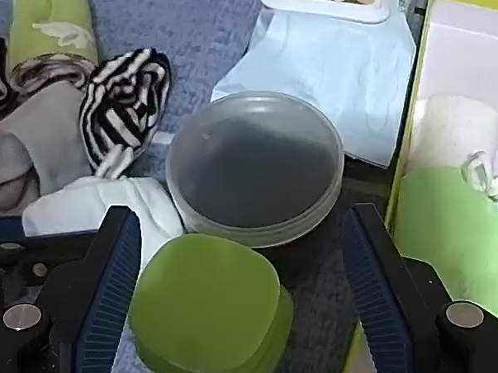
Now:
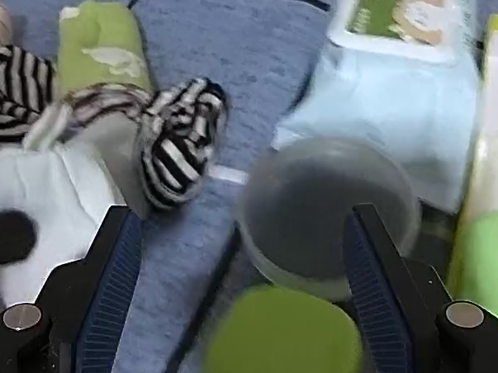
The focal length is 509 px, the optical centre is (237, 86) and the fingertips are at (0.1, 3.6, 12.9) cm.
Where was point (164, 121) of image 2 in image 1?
[107, 89]
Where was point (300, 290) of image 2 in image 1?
[223, 237]
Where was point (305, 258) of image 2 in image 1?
[232, 208]
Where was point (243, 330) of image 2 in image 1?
[171, 281]
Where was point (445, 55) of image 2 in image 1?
[378, 14]
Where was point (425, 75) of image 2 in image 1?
[358, 34]
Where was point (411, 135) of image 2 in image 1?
[342, 92]
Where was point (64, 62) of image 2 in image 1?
[15, 37]
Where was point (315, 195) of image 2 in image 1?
[243, 149]
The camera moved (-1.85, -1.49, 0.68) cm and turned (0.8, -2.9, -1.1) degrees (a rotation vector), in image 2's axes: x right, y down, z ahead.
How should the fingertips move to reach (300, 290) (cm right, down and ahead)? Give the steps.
Same point in image 1: (223, 237)
Lens distortion: large, but it has little effect on this depth
With the camera's turn undone = (223, 237) rotated by (-0.8, 2.9, 1.1) degrees = (246, 245)
Parallax in x = 246 - 300 = -54 px
Pixels from centre = 246 - 237 = 9 px
Depth = (focal length * move right - pixels from centre * move ahead) / parallax = (509 * (-1.85) - 9 * 0.68) / (-54) = (-941.65 - 6.12) / (-54) = -947.77 / (-54) = 17.6 cm
Right of the camera: about 2.3 cm
Down from the camera: about 7.5 cm
Offset = (right, down, depth) - fingertips = (2.3, 7.5, 17.6) - (0.1, 3.6, 12.9) = (2.2, 3.9, 4.7) cm
Would the fingertips close on that exact spot? no
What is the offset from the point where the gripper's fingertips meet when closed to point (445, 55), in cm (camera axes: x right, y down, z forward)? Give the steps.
Same point in image 1: (378, 14)
Lens distortion: too large to triangulate
Depth by eye: about 22.2 cm
Right of the camera: about 9.6 cm
Down from the camera: about -1.4 cm
Offset = (right, down, depth) - fingertips = (9.6, -1.4, 22.2) - (0.1, 3.6, 12.9) = (9.5, -5.0, 9.3) cm
Would the fingertips close on that exact spot? no
